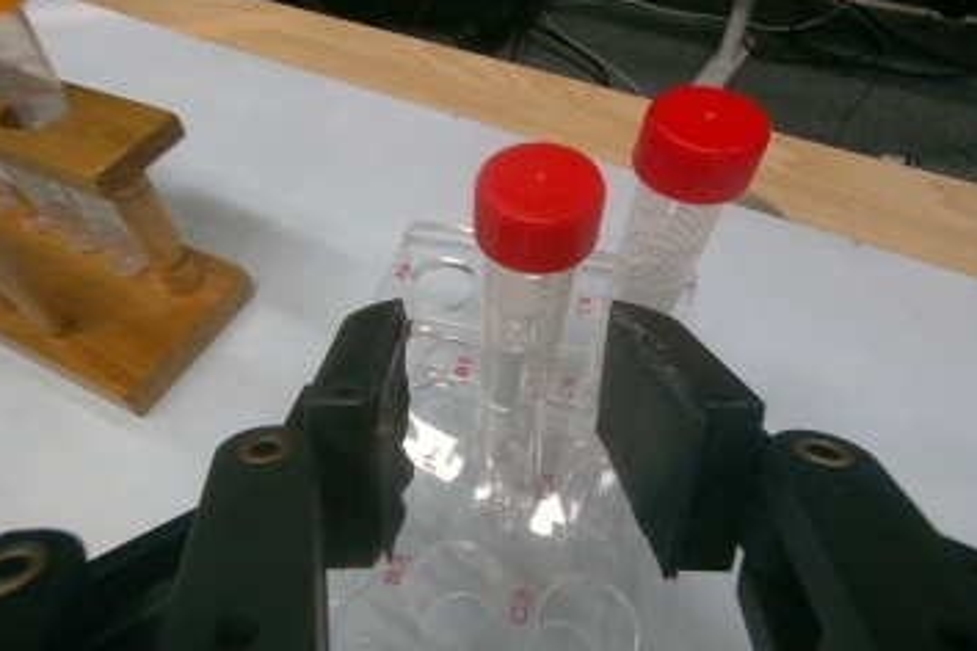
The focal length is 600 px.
Input: need distance the red cap at column 539, row 183 to the wooden rack at column 139, row 324
[A] 4 inches
[B] 7 inches
Output: B
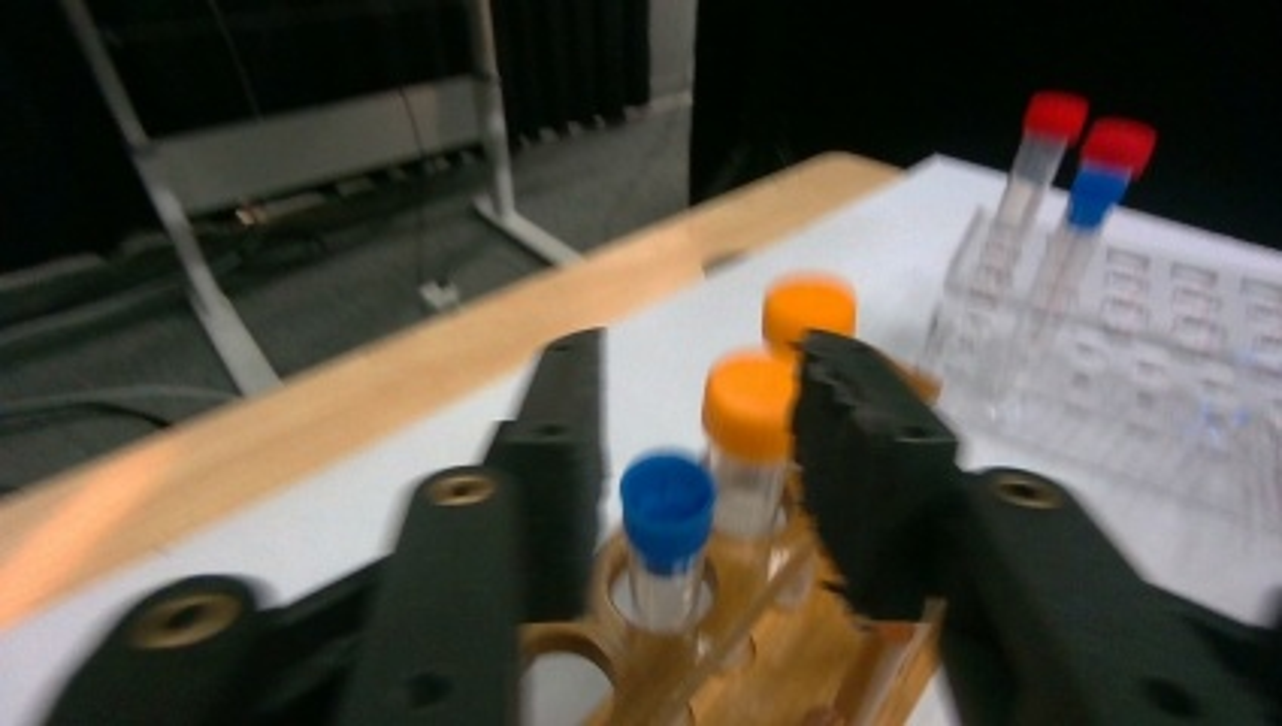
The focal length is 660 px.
Input: need distance the orange cap at column 751, row 391 to the blue-capped tube at column 669, row 491
Report lengths in inches. Roughly is fine.
Output: 1 inch.
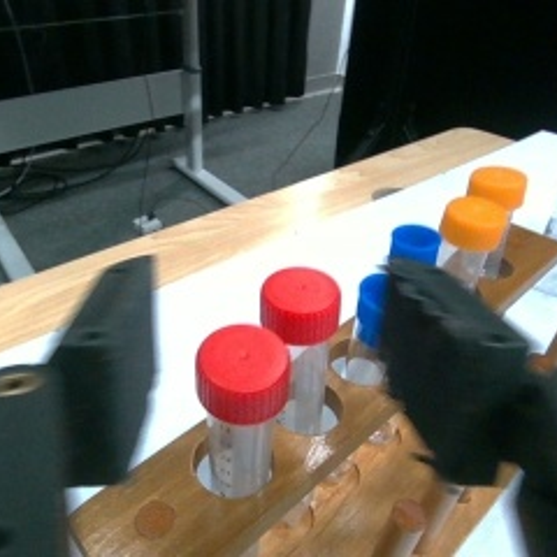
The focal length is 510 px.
Input: need distance the wooden tube rack at column 156, row 516 to the orange cap at column 474, row 219
[A] 2 inches
[B] 6 inches
[C] 3 inches
Output: B
